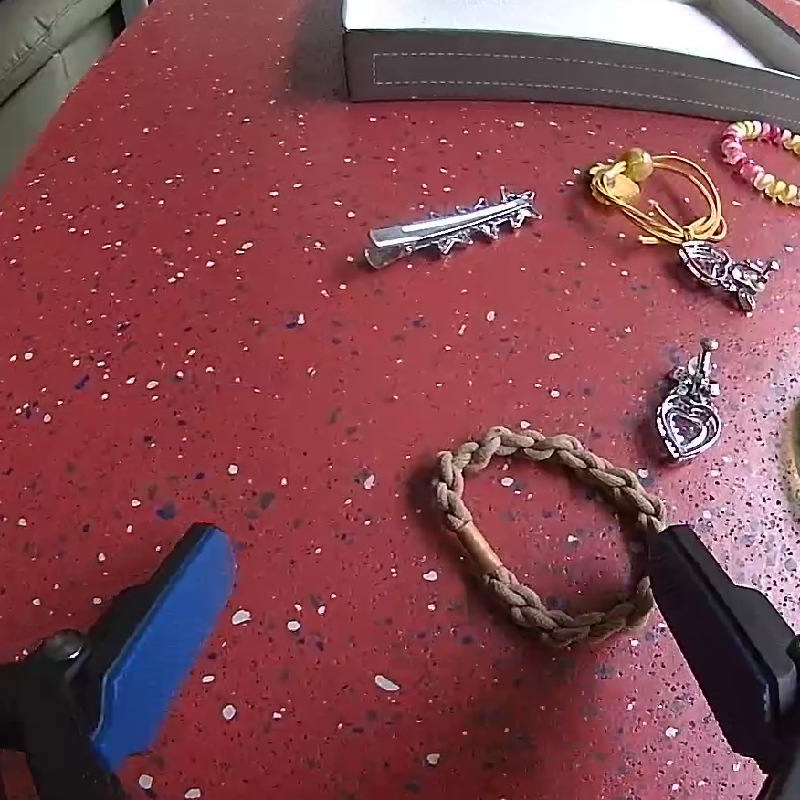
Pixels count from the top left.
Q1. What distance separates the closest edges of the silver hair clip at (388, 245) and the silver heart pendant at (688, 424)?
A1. 7.1 centimeters

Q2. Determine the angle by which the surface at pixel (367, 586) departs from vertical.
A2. 90 deg

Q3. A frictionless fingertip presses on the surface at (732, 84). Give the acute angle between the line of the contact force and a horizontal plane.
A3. 2 deg

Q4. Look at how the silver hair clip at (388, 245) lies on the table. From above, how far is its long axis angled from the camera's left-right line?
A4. 29 deg

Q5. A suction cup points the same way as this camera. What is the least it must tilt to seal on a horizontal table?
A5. 31 deg

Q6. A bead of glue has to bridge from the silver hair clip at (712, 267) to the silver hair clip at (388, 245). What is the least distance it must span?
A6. 5.0 centimeters

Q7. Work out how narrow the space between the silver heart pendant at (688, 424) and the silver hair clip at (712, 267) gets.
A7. 3.5 centimeters

